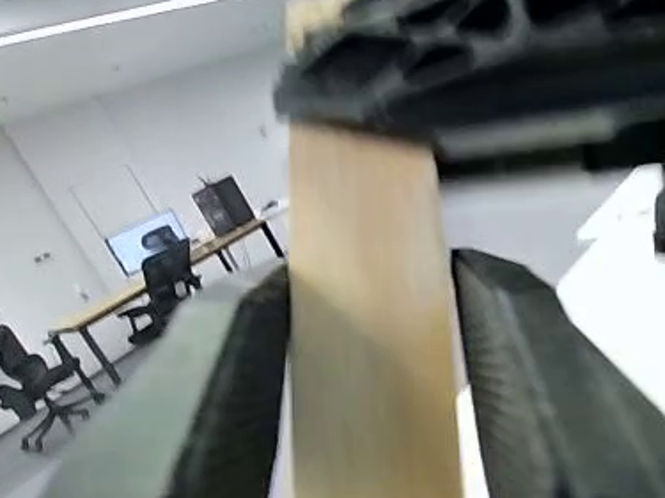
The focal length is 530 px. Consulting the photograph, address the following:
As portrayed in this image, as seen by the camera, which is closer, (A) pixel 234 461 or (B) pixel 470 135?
(A) pixel 234 461

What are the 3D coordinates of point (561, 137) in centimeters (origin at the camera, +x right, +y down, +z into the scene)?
(4.2, -2.1, 9.8)

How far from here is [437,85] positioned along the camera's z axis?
0.092 meters

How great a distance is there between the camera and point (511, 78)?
9.1 centimetres

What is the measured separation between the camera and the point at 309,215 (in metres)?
0.095

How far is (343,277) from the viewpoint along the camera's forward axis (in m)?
0.093

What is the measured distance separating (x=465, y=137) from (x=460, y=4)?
0.080 ft

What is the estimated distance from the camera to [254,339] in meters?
0.077

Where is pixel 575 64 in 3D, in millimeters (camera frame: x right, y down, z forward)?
(41, -31, 91)

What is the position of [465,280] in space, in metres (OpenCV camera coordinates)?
(0.022, 0.005, 0.087)

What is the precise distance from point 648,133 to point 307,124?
70mm

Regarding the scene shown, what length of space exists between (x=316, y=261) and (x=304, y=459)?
33mm

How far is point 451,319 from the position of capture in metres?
0.089

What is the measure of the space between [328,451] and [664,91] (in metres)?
0.086

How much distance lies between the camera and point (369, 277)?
0.092m

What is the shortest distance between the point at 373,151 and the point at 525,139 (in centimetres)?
2.8

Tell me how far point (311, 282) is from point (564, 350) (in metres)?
0.043

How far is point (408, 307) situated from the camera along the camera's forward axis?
9.0 centimetres

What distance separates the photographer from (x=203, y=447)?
0.196ft
